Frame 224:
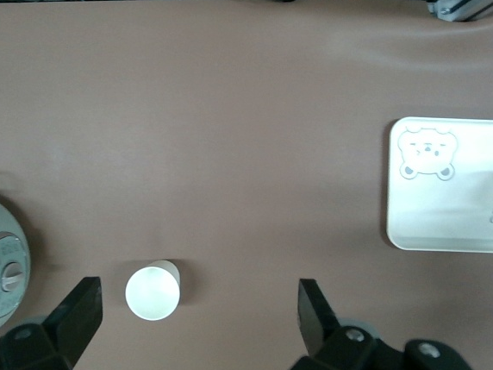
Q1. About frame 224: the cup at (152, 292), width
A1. 0.079 meters

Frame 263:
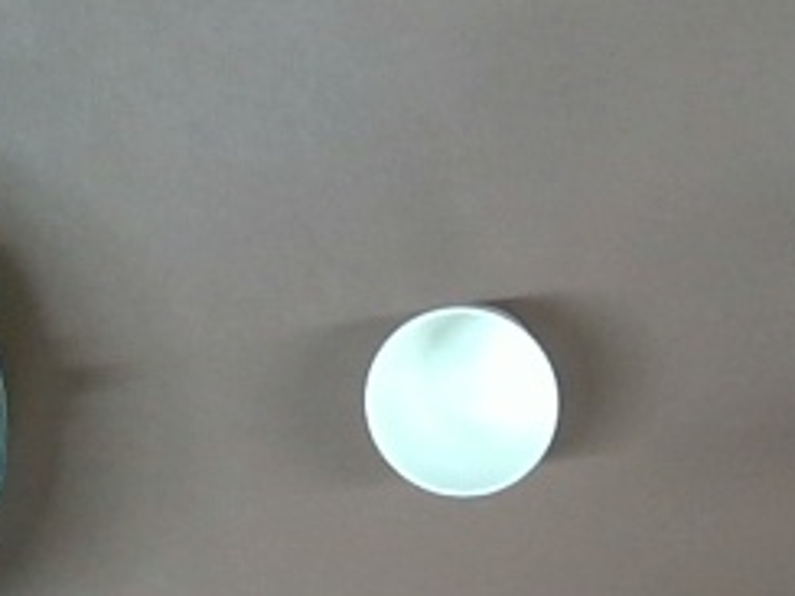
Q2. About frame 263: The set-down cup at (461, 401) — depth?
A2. 0.507 meters

